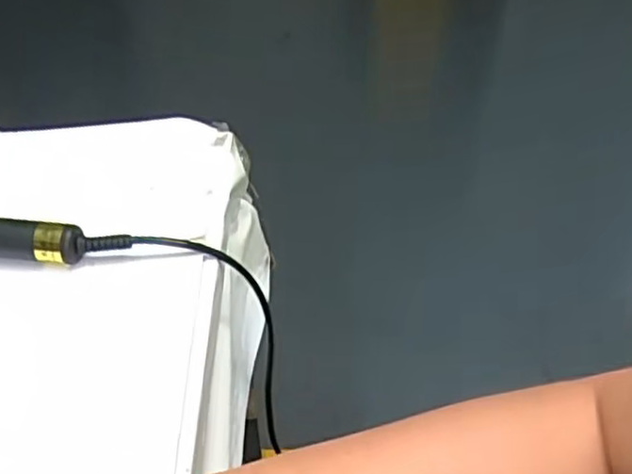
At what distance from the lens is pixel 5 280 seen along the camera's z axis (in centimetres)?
49.2

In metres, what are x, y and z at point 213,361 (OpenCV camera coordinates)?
(-0.084, 0.101, 0.556)

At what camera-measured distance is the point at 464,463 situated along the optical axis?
32.5 cm

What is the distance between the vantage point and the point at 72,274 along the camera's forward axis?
501mm

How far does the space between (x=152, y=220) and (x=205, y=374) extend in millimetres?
142

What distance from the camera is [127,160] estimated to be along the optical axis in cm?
60.4

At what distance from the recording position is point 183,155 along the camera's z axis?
608 millimetres

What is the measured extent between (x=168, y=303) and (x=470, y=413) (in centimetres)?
26.1

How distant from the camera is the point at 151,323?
52.8 cm

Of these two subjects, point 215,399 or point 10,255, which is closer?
point 10,255

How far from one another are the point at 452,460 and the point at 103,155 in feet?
1.356

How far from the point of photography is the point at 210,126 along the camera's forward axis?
0.627m

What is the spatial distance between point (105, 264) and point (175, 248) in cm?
5.3

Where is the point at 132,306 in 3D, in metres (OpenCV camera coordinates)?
(-0.140, 0.053, 0.521)

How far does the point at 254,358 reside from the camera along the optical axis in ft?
2.085

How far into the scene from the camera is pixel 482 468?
324mm

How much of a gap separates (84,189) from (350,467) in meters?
0.380

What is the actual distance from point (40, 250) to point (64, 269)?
22 mm

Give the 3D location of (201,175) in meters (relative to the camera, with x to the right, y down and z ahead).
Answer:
(-0.098, -0.051, 0.593)

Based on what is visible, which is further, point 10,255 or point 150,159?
point 150,159
